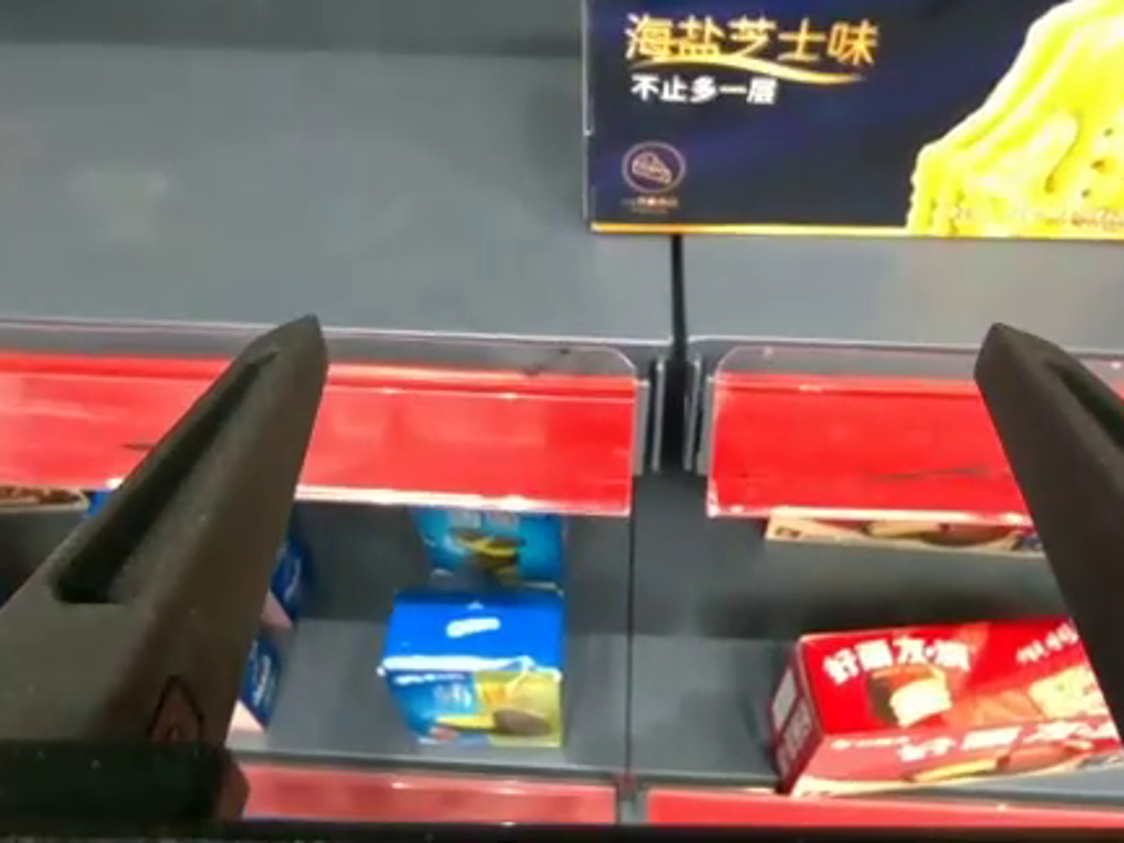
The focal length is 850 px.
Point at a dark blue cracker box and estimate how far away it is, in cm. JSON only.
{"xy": [472, 656], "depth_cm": 44.8}
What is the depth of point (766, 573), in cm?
61.1
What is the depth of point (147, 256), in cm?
24.5
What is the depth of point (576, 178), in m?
0.264
